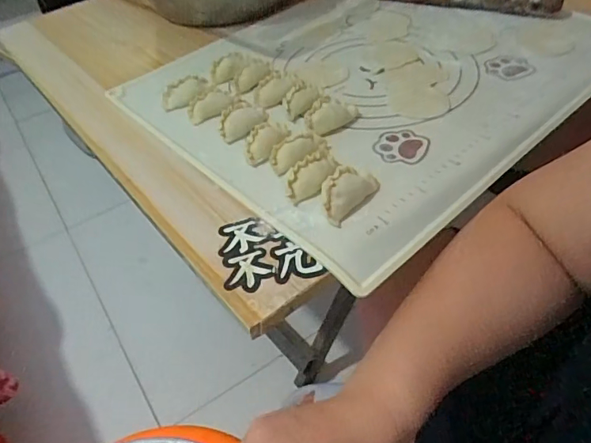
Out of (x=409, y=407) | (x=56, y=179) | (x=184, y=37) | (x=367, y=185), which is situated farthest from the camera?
(x=56, y=179)

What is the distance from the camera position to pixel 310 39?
1.969 feet

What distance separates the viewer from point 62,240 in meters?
1.165

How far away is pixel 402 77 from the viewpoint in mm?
517

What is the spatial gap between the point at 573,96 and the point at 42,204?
4.003 feet

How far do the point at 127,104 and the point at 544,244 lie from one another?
438 mm

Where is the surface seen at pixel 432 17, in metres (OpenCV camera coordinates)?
(0.177, -0.265, 0.612)

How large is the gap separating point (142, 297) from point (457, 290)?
838 mm

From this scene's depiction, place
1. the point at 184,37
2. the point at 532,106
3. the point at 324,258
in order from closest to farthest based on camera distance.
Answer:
the point at 324,258, the point at 532,106, the point at 184,37

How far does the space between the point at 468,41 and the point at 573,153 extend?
0.268 m

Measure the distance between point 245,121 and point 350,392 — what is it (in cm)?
28.0

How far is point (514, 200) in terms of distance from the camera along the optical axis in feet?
1.188

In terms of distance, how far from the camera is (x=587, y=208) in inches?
13.46

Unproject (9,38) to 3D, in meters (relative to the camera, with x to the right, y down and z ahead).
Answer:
(-0.419, -0.268, 0.678)

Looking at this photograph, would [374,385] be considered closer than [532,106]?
Yes

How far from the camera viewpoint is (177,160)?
0.451 meters

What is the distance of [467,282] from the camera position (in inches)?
12.99

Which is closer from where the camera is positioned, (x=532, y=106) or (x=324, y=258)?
(x=324, y=258)

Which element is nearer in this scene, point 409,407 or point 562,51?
point 409,407

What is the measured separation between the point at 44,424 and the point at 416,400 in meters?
0.900

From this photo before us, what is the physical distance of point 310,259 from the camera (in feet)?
1.156

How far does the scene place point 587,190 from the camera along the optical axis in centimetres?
34.0

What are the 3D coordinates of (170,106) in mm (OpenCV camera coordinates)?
(-136, -125, 508)
